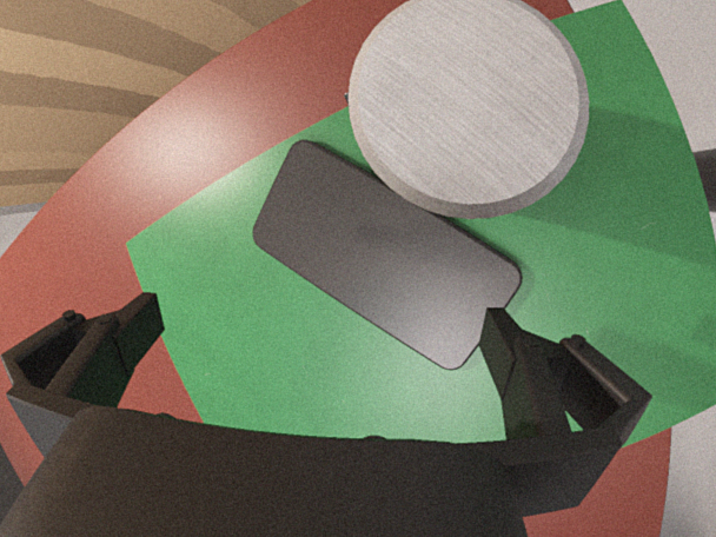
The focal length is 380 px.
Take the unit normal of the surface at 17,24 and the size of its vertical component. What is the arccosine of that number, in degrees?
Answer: 90
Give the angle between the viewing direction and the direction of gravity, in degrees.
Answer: 21
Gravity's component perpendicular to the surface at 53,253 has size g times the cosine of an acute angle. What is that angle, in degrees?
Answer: 0
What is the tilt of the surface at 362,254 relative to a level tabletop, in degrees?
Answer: 0
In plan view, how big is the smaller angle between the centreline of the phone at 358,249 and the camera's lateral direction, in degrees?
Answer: 29
